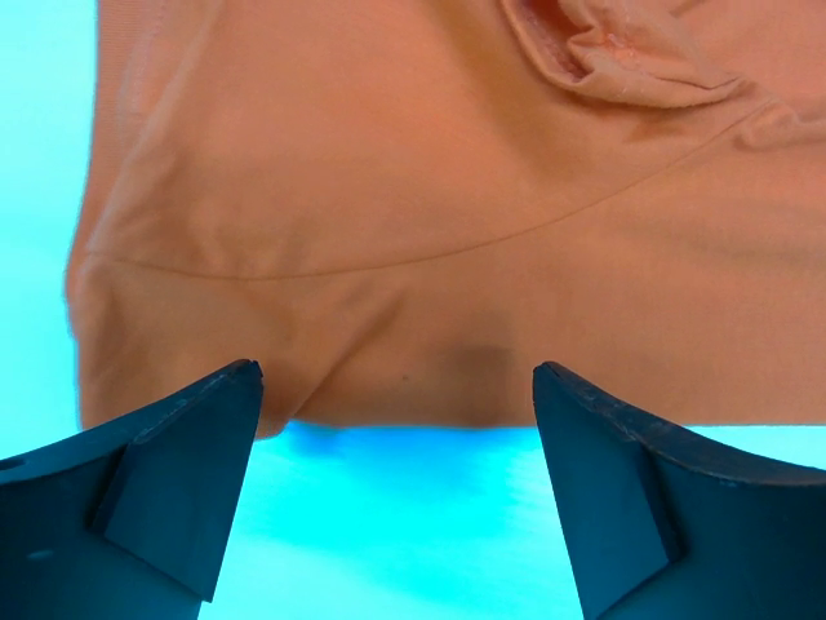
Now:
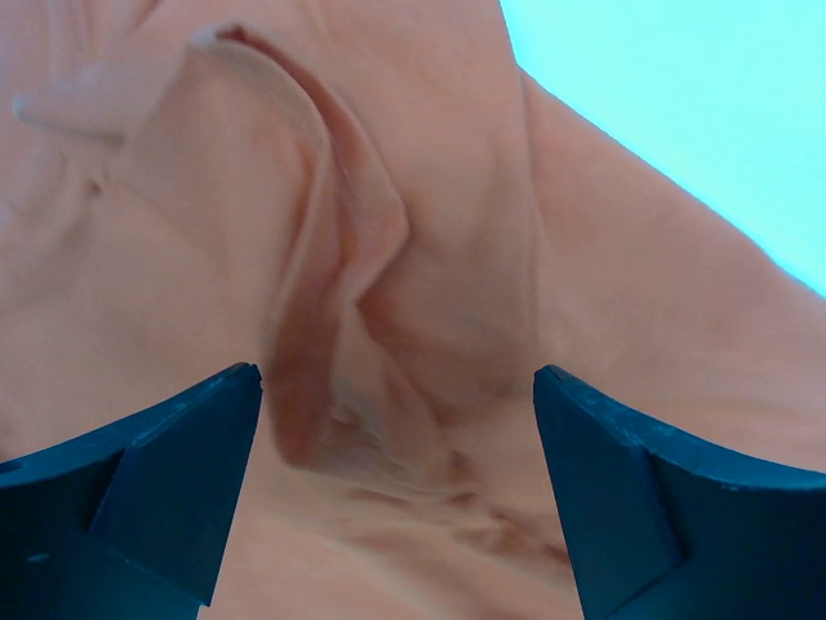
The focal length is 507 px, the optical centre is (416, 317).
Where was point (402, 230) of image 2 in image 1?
out of view
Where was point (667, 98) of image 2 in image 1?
out of view
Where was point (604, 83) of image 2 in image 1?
out of view
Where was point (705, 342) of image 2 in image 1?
out of view
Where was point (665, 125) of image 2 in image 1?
out of view
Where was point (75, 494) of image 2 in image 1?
on the gripper
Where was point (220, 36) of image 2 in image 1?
out of view
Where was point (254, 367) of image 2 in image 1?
on the gripper
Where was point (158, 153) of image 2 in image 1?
out of view
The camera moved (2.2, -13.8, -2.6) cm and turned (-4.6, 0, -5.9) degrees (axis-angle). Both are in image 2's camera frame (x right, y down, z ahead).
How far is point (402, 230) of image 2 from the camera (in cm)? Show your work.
Same point in image 1: out of view, so can't triangulate
Estimated depth ≈ 15.6 cm
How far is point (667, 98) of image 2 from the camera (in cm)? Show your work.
Same point in image 1: out of view, so can't triangulate
Estimated depth ≈ 15.7 cm
